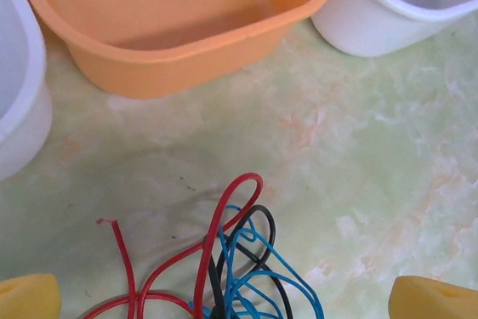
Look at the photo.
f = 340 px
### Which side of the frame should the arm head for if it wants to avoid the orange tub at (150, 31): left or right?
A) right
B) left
A) right

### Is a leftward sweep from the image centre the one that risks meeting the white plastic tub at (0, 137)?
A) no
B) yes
B) yes

